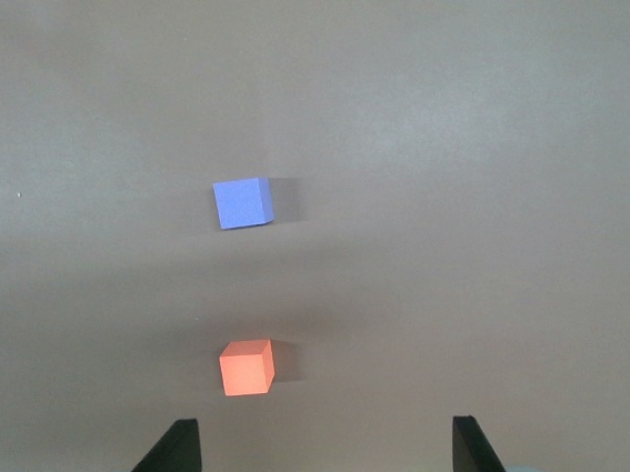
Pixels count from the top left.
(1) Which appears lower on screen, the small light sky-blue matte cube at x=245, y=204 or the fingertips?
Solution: The fingertips
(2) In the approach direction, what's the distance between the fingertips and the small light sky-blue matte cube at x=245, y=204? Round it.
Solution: 0.41 meters
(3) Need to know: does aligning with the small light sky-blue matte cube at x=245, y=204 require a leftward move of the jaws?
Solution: Yes
